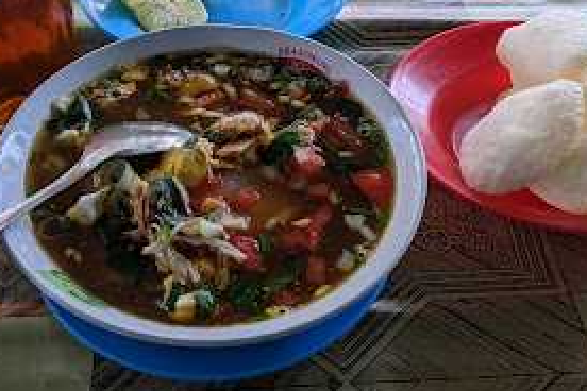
**Question:** Compare the red plate at column 473, row 90 with the blue plate at column 215, row 358: which one is closer to the camera?
a. the red plate b. the blue plate
**Answer:** b

